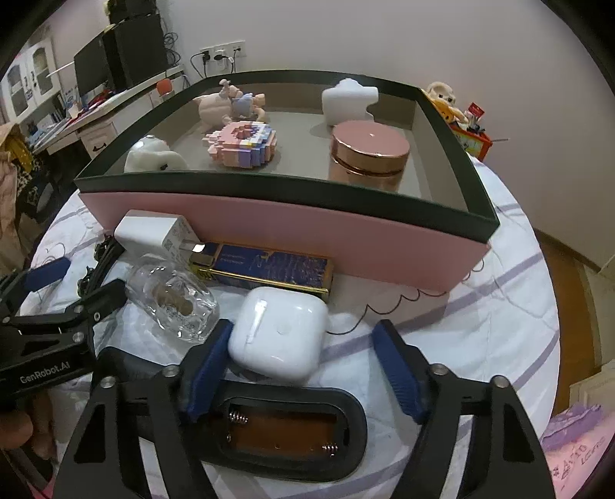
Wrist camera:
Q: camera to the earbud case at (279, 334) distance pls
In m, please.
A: Close to 0.096 m.
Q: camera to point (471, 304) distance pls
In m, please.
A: Close to 0.116 m.
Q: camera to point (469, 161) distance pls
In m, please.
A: Close to 0.102 m.
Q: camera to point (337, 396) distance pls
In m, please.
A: Close to 0.087 m.
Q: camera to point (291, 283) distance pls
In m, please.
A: Close to 0.116 m.
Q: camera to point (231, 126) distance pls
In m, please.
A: Close to 0.174 m.
